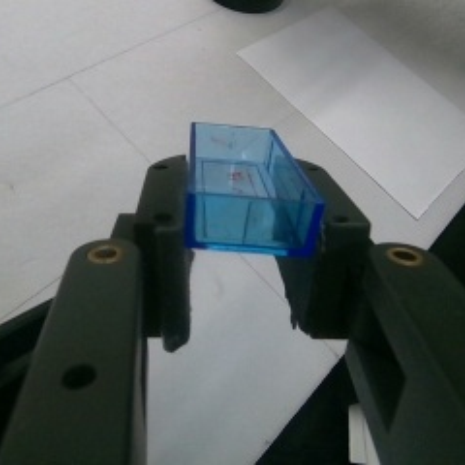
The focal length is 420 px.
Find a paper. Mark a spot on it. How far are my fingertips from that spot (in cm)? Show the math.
Where the fingertips would meet: at (222, 214), depth ~ 10.8 cm
Paper: at (398, 128), depth ~ 26.7 cm
Ahead = object depth - fingertip depth = 26.7 - 10.8 = 15.9 cm
Right of the fingertips ~ 11.9 cm
Down from the fingertips ~ -6.2 cm
Straight-line distance = sqrt(ahead**2 + right**2 + down**2) = sqrt(15.9**2 + 11.9**2 + (-6.2)**2) = 20.8 cm
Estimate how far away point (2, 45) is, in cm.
22.9
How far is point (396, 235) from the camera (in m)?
0.23
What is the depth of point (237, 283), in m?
0.20
